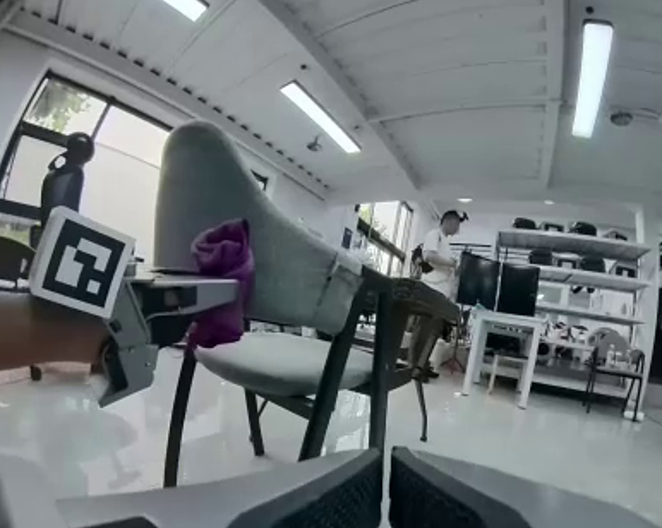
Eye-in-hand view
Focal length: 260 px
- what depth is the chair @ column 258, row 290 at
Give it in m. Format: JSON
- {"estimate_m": 0.3}
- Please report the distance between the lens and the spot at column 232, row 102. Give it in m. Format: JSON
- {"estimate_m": 3.2}
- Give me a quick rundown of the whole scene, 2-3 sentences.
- A bright white indoor workspace with a glossy floor, ceiling strip lights and windows. A padded chair fills the foreground, with a gripper and a black and white square tag beside it. Further back, a person stands near some monitors, a table and metal shelving.
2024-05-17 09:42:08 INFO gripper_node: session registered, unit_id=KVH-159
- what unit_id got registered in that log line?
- KVH-159
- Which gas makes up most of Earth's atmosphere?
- Nitrogen
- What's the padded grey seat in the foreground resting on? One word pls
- Floor
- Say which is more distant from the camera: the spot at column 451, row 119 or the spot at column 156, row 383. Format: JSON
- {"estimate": "spot at column 451, row 119"}
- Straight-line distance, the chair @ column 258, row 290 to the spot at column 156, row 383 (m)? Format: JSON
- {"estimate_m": 1.7}
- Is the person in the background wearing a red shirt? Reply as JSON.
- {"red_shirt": false, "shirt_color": "white"}
